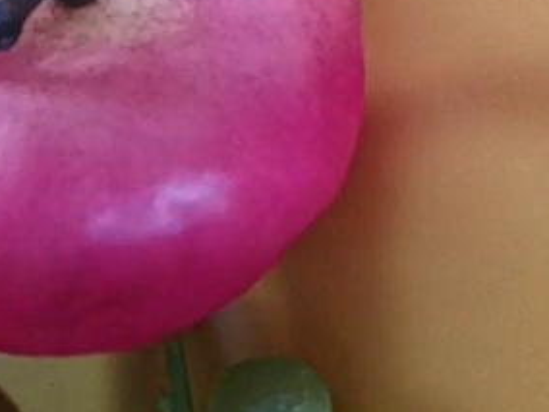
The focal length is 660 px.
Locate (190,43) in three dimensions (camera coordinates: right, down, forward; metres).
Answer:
(-0.008, -0.015, 0.060)

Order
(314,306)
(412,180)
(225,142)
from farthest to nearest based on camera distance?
1. (314,306)
2. (412,180)
3. (225,142)

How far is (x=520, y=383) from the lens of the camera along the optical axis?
74mm

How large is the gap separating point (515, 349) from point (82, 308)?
4.9cm

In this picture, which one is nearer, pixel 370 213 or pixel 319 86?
pixel 319 86

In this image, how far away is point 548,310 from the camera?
69 millimetres

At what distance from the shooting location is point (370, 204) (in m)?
0.093

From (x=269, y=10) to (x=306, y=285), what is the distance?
56 mm

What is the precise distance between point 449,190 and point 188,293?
0.120ft

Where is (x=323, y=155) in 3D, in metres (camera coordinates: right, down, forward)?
(0.005, -0.005, 0.066)

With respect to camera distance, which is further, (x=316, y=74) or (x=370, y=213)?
(x=370, y=213)

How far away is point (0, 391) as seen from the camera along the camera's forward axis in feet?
0.349

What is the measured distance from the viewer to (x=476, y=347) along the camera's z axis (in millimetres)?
79

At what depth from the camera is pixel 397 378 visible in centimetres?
9.3

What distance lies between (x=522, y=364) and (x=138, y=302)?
1.78 inches

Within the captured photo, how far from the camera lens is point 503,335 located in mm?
75

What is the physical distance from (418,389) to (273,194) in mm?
43

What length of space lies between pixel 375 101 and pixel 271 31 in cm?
3.0

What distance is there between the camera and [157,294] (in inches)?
2.40

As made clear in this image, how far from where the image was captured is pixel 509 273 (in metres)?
0.074

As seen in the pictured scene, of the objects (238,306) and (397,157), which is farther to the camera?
(238,306)

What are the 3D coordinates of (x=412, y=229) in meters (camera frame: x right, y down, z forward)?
(0.018, 0.003, 0.087)

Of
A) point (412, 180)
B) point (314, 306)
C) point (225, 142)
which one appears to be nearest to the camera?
point (225, 142)
